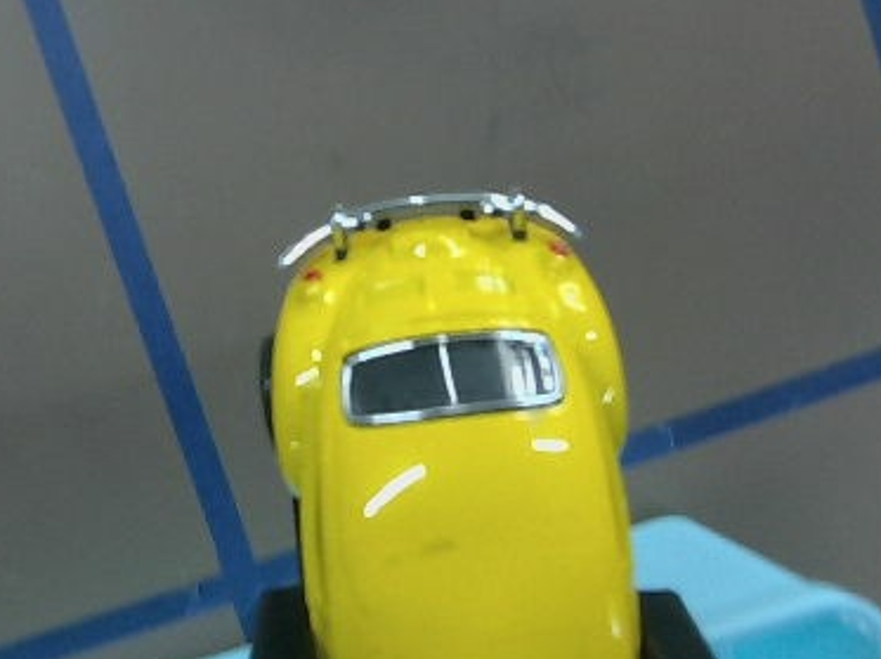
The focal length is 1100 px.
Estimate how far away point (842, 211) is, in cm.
33.7
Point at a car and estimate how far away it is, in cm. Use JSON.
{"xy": [445, 374], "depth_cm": 13.5}
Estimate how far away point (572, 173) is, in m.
0.333
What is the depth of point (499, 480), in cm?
13.1
